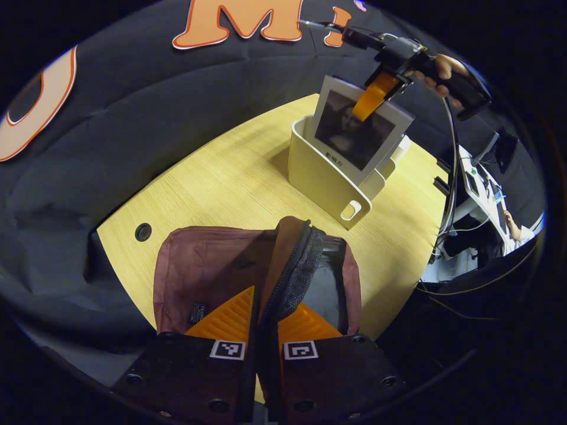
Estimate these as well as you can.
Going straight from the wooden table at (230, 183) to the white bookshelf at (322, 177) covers 23.1 cm.
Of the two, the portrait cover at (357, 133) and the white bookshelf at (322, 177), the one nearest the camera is the portrait cover.
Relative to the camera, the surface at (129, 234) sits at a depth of 35.2 cm.
